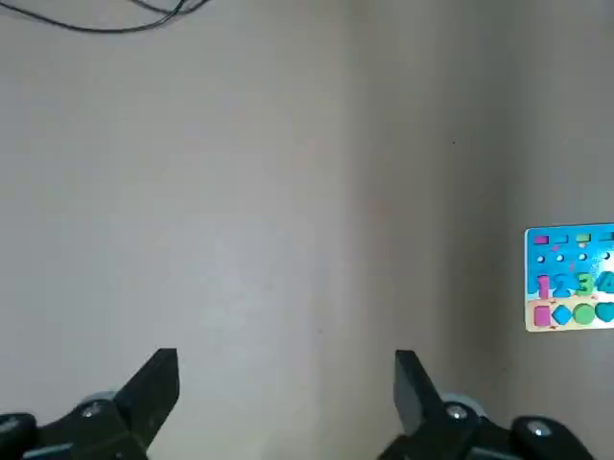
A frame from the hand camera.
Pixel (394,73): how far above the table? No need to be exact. 0 cm.
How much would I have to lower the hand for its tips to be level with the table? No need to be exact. 47 cm.
